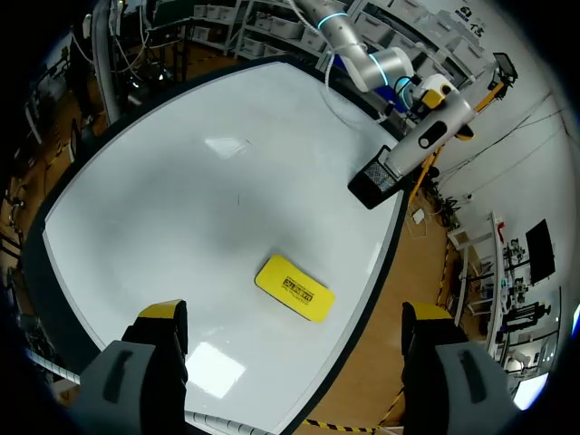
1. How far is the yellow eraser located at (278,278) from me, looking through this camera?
23.9 cm
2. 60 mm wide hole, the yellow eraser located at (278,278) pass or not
Yes
